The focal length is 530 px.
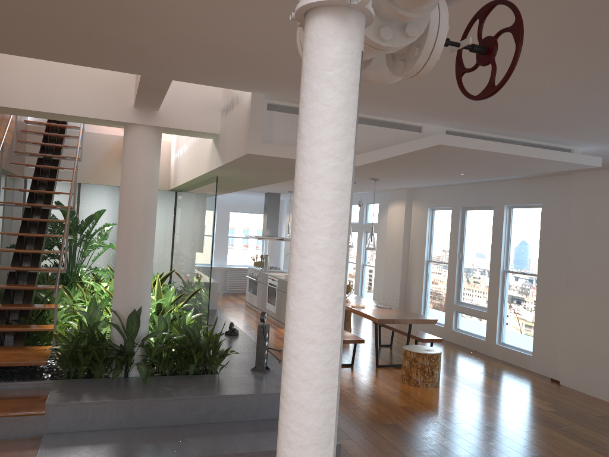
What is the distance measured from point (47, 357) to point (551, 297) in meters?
6.11

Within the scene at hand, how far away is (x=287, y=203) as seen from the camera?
45.2ft

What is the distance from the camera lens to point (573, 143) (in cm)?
485

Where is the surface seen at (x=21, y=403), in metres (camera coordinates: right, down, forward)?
(-2.12, 1.31, 3.95)

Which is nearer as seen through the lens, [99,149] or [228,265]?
[99,149]

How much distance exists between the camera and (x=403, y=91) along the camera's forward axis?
3.51 m

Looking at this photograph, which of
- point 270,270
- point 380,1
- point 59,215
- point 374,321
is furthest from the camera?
point 270,270

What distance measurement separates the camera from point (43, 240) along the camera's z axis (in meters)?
5.84

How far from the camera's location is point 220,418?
4.27 metres

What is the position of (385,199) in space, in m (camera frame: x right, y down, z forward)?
(1.77, -0.65, 11.58)

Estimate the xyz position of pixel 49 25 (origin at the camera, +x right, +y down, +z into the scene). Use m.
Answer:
(-1.31, -1.04, 2.71)

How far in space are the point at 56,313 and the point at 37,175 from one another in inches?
102

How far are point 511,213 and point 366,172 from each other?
9.18 feet

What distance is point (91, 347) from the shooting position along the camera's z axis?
4449 millimetres

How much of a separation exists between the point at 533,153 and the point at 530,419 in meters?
2.67

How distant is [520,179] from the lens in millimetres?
7764

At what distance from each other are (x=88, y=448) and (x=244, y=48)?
284 centimetres

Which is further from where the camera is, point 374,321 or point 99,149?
point 99,149

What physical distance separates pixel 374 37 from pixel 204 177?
4.91 m

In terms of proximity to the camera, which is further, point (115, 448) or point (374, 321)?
point (374, 321)

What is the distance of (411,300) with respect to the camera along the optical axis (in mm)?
10320

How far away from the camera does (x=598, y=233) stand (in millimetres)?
6346

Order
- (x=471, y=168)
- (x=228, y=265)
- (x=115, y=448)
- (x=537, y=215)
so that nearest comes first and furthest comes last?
(x=115, y=448) → (x=471, y=168) → (x=537, y=215) → (x=228, y=265)
